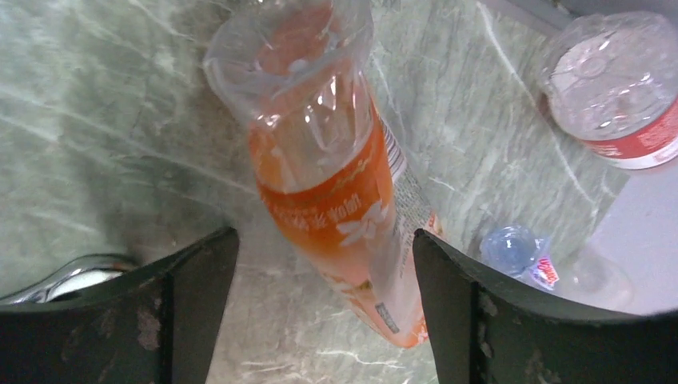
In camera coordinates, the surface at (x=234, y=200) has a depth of 145 mm.
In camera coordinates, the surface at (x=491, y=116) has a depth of 209 mm.
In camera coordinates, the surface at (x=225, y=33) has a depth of 108 mm.
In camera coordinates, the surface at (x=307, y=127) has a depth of 73 mm.
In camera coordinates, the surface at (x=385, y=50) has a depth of 149 mm.
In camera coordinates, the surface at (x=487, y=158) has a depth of 229 mm.
